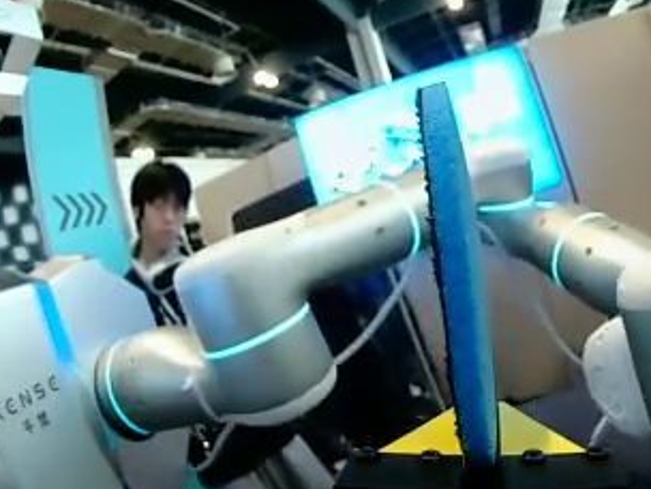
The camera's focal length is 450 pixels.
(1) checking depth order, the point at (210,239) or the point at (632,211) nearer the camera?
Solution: the point at (632,211)
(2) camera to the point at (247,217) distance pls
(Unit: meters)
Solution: about 2.81 m
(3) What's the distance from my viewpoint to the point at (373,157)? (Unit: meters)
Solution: about 1.91 m
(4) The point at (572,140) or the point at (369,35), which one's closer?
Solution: the point at (572,140)
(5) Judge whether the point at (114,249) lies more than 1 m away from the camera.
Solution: yep
